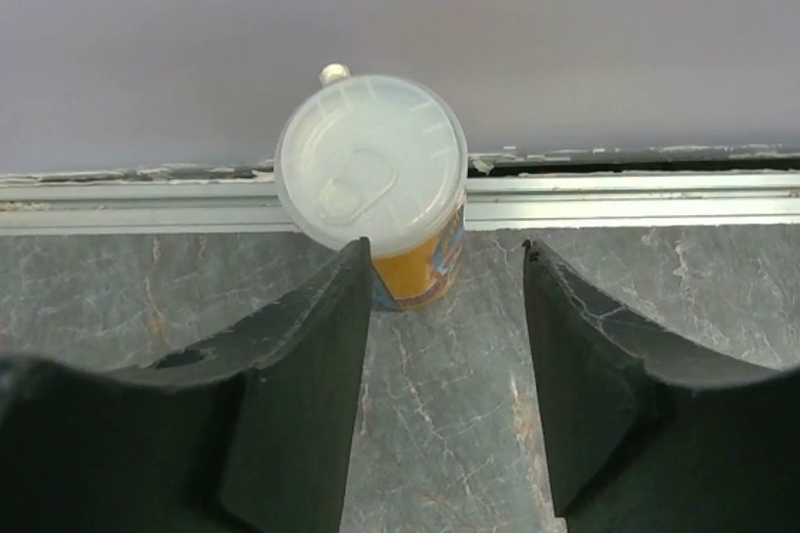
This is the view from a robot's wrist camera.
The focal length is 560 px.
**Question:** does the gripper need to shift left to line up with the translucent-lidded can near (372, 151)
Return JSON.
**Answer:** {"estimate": true}

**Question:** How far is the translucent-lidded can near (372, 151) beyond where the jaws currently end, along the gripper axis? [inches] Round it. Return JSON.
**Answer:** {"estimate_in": 2}

